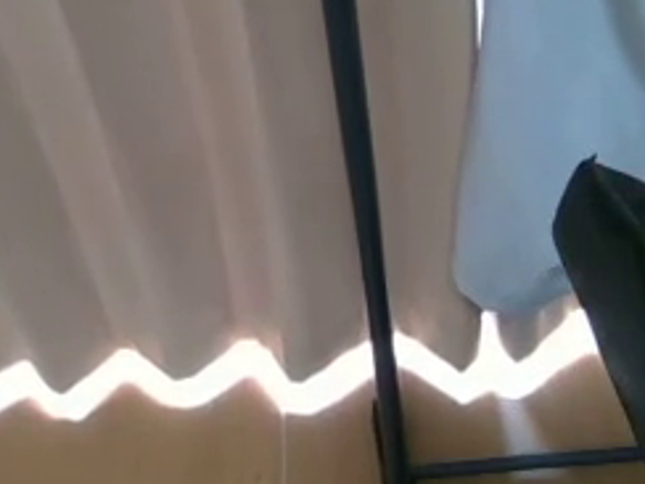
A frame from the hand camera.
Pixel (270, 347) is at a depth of 117.1 cm.
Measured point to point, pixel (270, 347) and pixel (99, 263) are 26.3 cm apart.
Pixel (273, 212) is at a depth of 98.0 cm.
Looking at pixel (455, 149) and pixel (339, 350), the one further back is pixel (339, 350).
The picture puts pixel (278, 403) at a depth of 119.7 cm.
